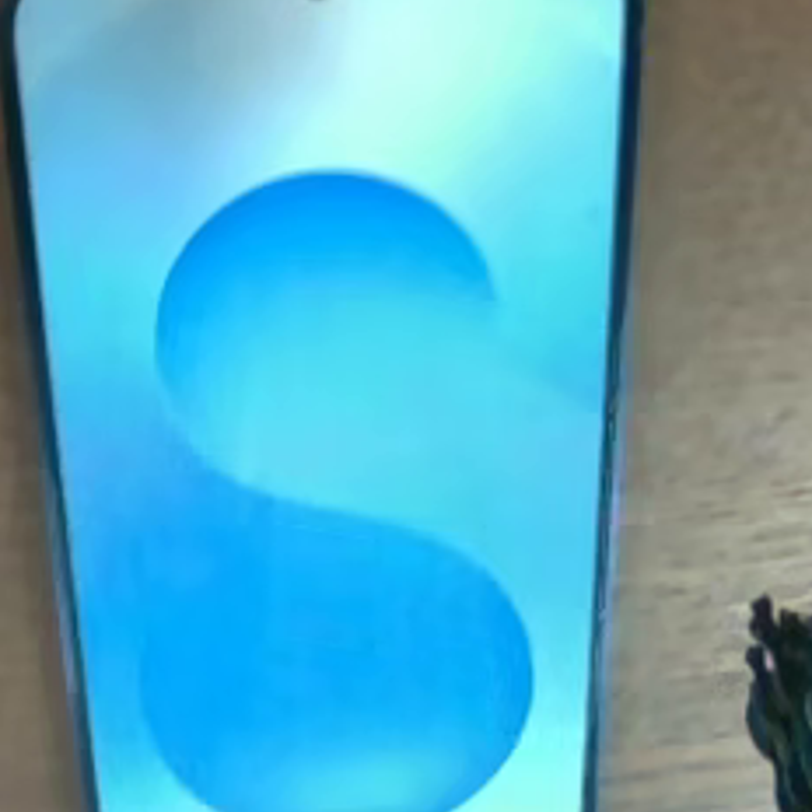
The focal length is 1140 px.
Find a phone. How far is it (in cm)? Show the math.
Pixel: (320, 120)
Edge pixels: (43, 409), (614, 409)
Apparent size = 614 − 43 = 571 px
True size ≈ 7.6 cm
Depth = focal length × true size / apparent size = 1140 × 7.6 / 571 = 15.2 cm
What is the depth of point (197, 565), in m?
0.158
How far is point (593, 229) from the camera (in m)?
0.145
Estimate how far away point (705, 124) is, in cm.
15.1
